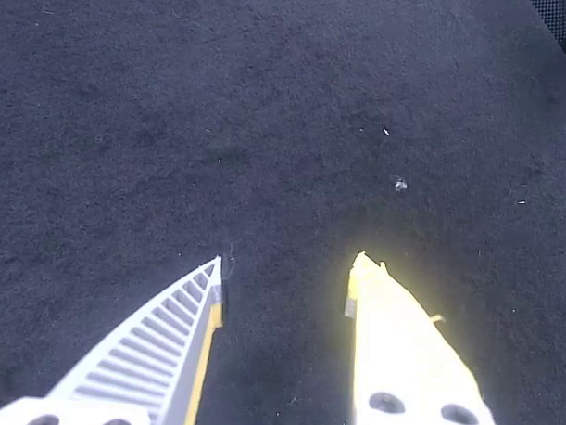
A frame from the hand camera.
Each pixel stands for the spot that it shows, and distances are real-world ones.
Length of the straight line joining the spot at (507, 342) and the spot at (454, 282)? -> It comes to 4.9cm.
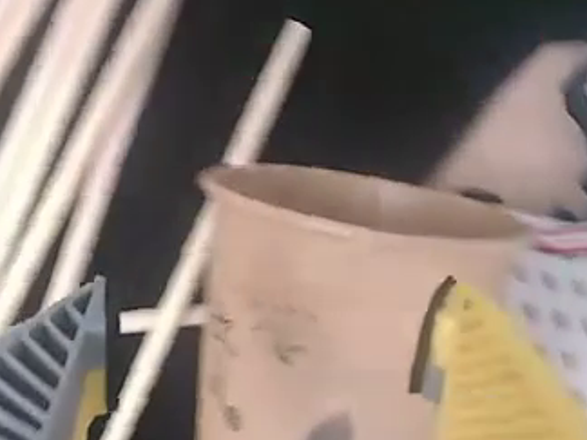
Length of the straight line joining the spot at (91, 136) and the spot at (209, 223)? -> It comes to 4.0cm.
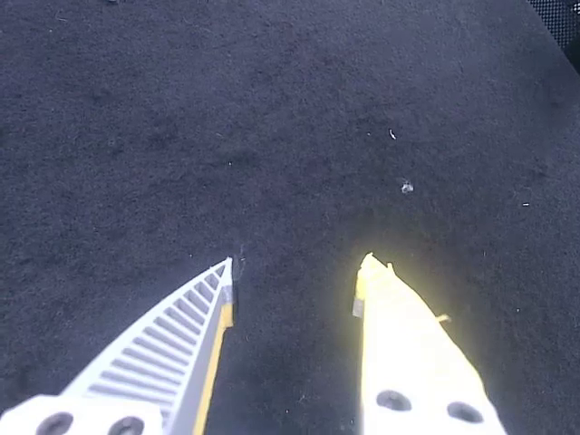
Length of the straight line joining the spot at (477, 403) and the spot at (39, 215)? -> It comes to 19.0cm.
